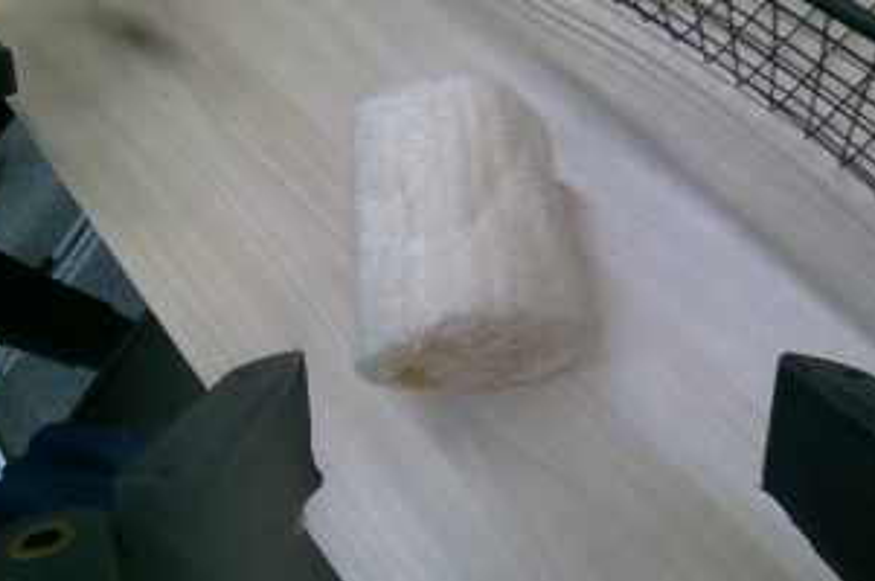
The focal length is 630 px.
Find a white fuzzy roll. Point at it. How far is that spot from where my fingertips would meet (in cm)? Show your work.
Where the fingertips would meet: at (531, 384), depth ~ 11.2 cm
White fuzzy roll: at (466, 274), depth ~ 15.2 cm
Ahead = object depth - fingertip depth = 15.2 - 11.2 = 4.0 cm
Right of the fingertips ~ -1.2 cm
Down from the fingertips ~ -2.4 cm
Total distance = sqrt(ahead**2 + right**2 + down**2) = sqrt(4.0**2 + (-1.2)**2 + (-2.4)**2) = 4.8 cm
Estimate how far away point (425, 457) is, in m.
0.216
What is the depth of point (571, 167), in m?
0.214
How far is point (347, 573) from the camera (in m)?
0.220
